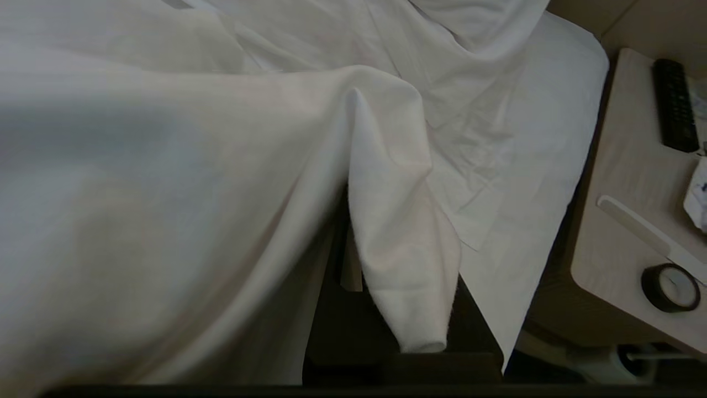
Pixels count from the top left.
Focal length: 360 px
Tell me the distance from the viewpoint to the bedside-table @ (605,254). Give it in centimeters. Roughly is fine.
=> about 54cm
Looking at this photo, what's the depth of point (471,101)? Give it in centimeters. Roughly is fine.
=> about 44cm
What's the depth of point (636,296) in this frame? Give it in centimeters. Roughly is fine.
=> about 53cm
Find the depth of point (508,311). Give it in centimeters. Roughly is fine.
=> about 39cm
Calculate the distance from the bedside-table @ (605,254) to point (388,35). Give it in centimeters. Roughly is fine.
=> about 46cm
